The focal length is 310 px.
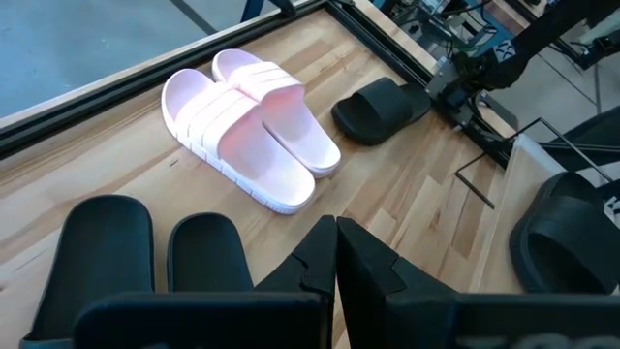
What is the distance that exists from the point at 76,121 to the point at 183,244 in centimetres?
20.2

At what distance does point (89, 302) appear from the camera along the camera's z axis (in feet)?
0.898

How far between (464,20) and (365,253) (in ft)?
11.817

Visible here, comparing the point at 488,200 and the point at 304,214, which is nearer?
the point at 304,214

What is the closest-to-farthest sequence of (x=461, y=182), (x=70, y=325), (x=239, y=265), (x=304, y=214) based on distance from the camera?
(x=70, y=325) → (x=239, y=265) → (x=304, y=214) → (x=461, y=182)

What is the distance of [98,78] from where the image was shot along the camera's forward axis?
4.410 feet

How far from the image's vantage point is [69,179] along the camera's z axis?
335 millimetres

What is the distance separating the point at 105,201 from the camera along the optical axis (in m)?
0.312

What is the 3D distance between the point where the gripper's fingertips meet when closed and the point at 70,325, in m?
0.281

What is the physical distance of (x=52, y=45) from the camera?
1.339m

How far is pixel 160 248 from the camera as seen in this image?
34.0cm

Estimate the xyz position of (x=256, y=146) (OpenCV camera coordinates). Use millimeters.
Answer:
(-77, -41, 430)

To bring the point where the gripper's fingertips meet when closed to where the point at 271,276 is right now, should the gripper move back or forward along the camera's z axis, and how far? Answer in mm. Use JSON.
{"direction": "back", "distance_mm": 45}

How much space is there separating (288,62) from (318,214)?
30.2cm

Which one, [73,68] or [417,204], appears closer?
[417,204]

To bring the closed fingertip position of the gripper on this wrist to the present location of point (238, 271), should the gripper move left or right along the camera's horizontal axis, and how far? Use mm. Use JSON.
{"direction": "left", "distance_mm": 89}

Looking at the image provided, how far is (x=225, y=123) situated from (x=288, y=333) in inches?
14.69

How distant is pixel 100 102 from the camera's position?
379 millimetres

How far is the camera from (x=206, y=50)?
49.5 centimetres

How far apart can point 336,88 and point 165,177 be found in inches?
14.25

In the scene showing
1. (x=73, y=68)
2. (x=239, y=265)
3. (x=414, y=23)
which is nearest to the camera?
(x=239, y=265)

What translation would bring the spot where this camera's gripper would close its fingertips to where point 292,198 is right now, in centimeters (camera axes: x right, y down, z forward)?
(-3.6, 0.9, 30.3)

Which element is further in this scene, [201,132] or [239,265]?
[201,132]

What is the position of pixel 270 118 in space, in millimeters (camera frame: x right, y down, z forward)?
(-61, -85, 460)

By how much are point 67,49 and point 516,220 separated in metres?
1.753

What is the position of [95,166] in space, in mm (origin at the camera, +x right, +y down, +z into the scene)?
(-246, -12, 353)

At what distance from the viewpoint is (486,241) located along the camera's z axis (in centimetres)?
36.4
